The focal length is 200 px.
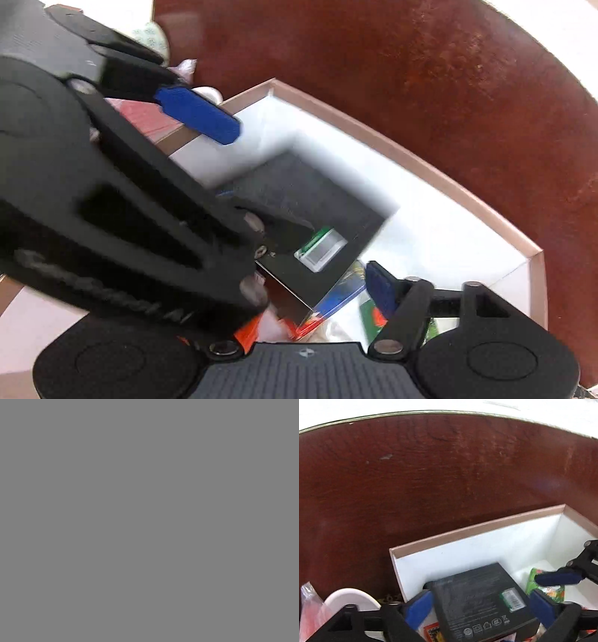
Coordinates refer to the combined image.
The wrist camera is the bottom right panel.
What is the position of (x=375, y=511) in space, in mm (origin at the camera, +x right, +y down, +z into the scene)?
(-71, -10, 186)

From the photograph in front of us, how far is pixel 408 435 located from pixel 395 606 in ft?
0.451

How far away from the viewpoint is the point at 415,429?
0.541 ft

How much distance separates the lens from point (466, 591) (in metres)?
0.216

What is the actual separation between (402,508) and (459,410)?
0.118m

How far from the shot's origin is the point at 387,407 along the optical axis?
0.161m

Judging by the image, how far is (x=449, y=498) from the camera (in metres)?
0.211

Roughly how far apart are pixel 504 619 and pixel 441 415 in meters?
0.205

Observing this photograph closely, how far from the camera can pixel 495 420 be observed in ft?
0.612

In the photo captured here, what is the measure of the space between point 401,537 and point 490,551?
0.117 meters

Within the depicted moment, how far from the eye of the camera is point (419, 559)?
0.213 m

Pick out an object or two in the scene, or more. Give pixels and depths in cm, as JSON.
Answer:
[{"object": "black box", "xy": [479, 602], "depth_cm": 20.0}, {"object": "container", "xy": [474, 535], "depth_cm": 23.2}]

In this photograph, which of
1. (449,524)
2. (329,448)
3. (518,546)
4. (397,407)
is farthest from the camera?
(518,546)

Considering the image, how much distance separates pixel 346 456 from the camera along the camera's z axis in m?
0.151

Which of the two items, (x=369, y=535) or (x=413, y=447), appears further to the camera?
(x=369, y=535)

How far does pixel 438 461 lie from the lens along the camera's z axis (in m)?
0.188

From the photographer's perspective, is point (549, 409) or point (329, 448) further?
point (549, 409)

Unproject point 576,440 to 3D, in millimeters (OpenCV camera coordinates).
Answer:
(182, -127, 239)
